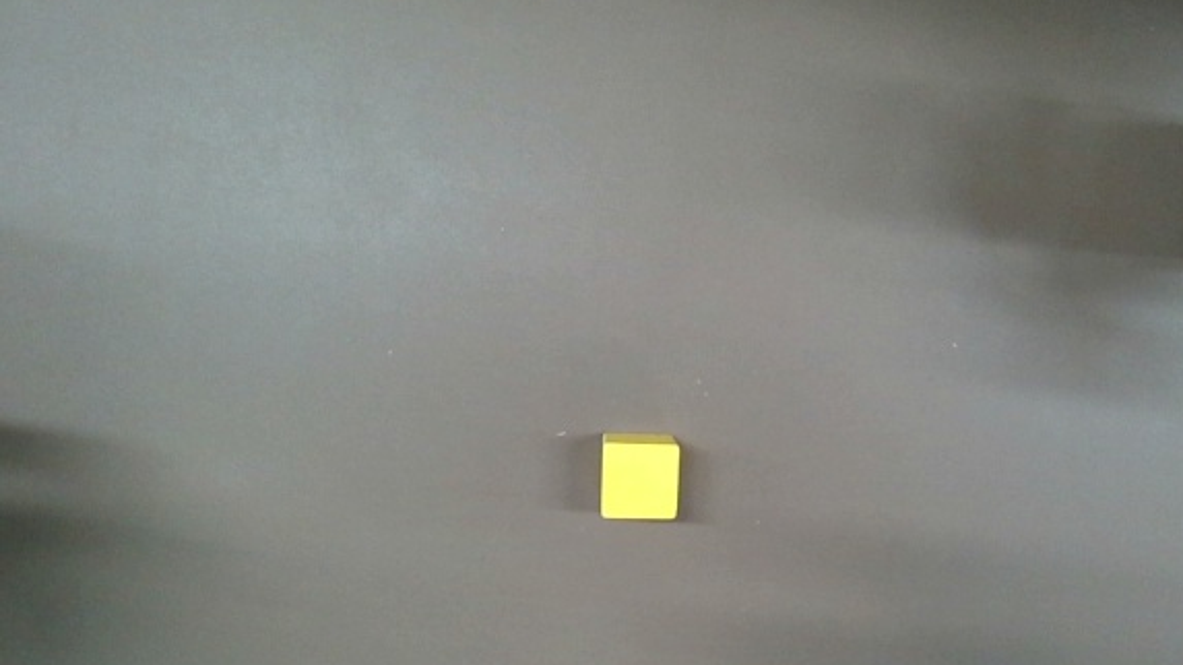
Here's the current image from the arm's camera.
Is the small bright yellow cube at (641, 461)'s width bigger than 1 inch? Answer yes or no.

yes

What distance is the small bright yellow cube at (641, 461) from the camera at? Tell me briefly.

The camera is separated from the small bright yellow cube at (641, 461) by 20.4 inches.

